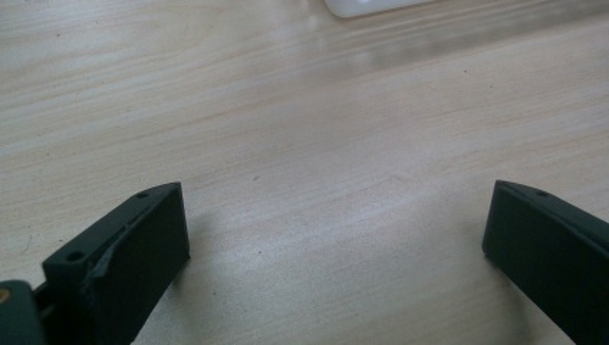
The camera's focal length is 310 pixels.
<question>As seen in the photo, which lies farther from the camera: pixel (366, 239) or pixel (447, 98)?</question>
<answer>pixel (447, 98)</answer>
<question>Pixel (137, 189) is how far from the camera? Give it in m.</question>
<answer>0.111</answer>
<question>depth check: pixel (207, 32) beyond pixel (412, 318)? Write 1 for yes and 0 for no.</question>
<answer>1</answer>
<question>Is pixel (526, 108) in front of pixel (474, 262), as seen from the camera? Write 1 for yes and 0 for no.</question>
<answer>0</answer>
